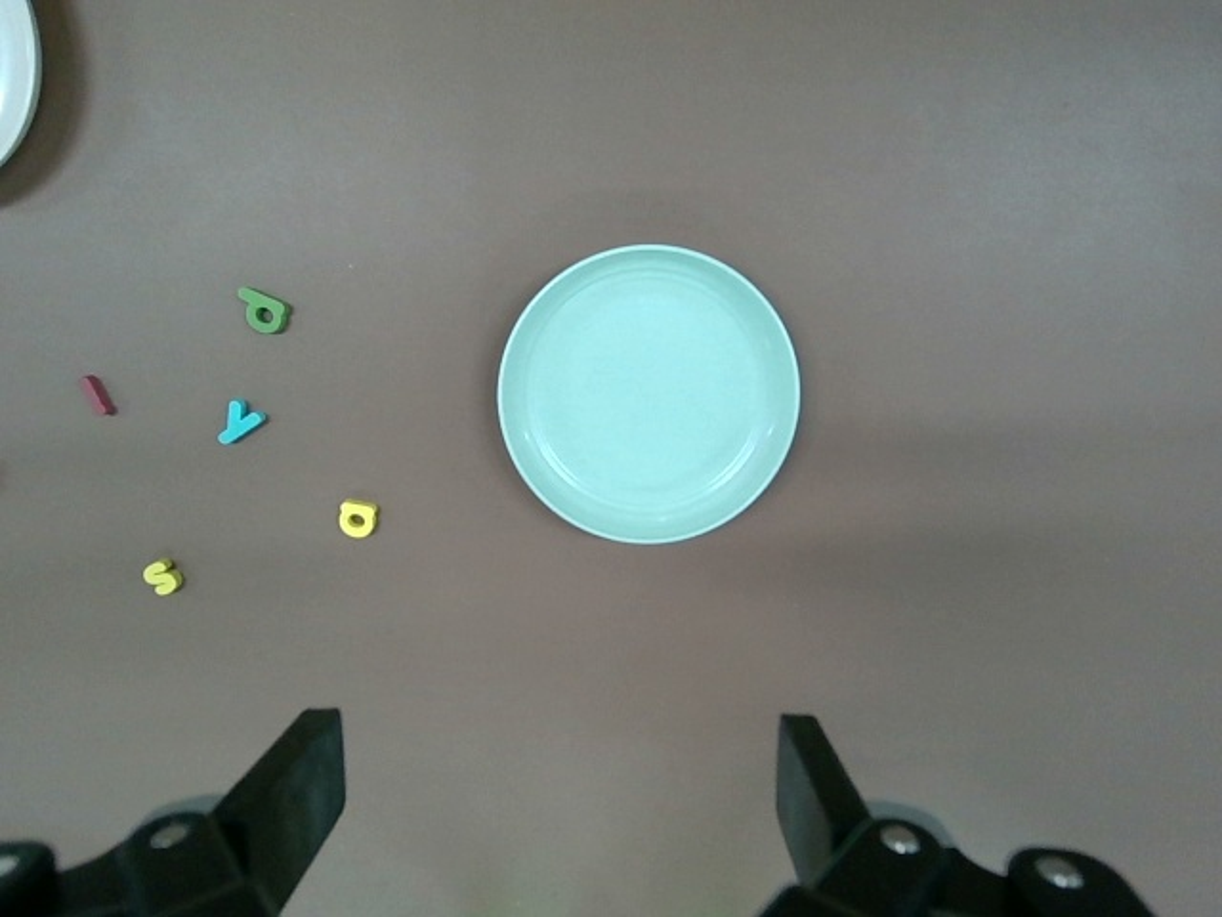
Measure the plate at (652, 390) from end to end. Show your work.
Actual span ≈ 19.7 cm
Edges: (499, 394), (799, 394)
Span in the image = 799 - 499 = 300 px
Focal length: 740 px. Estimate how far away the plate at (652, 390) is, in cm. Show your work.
Depth = focal length * actual span / span in the image = 740 * 19.7 / 300 = 48.6 cm
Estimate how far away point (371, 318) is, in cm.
49.8
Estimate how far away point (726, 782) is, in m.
0.585
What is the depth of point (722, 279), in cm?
47.2
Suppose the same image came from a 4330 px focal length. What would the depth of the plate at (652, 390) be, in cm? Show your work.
Depth = focal length * actual span / span in the image = 4330 * 19.7 / 300 = 284.3 cm
